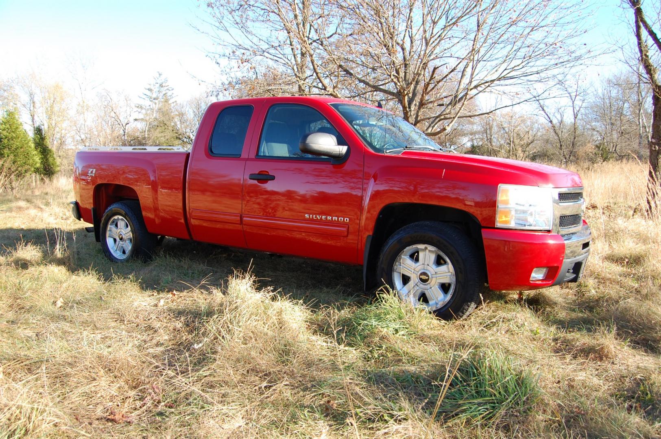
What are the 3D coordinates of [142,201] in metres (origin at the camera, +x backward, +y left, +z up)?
(-5.18, 2.21, 0.21)

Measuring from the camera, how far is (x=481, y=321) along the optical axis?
3484 millimetres

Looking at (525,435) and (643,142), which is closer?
(525,435)

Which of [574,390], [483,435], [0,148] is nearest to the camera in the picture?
[483,435]

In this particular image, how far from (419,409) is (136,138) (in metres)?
35.0

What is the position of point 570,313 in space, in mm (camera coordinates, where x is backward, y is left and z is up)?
(-3803, -2075, -813)

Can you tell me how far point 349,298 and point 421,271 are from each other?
2.64 ft

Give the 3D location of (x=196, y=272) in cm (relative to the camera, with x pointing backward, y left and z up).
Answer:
(-495, 151, -59)

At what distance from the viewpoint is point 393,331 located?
3107 millimetres

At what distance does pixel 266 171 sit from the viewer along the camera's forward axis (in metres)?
4.18

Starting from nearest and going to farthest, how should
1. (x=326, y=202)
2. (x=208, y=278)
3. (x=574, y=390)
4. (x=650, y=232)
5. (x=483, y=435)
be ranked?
(x=483, y=435)
(x=574, y=390)
(x=326, y=202)
(x=208, y=278)
(x=650, y=232)

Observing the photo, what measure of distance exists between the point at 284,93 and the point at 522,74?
4226mm

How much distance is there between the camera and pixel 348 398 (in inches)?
91.6

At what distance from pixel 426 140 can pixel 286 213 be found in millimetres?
1661

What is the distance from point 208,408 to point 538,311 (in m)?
2.95

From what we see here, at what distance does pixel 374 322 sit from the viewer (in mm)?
3137

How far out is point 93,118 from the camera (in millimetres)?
32781

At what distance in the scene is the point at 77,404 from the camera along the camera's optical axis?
2342 millimetres

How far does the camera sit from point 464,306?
11.1 feet

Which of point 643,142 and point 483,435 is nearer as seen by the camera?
point 483,435

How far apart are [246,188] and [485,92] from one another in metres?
4.89

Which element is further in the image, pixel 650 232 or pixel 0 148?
pixel 0 148

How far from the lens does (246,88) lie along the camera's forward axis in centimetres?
845
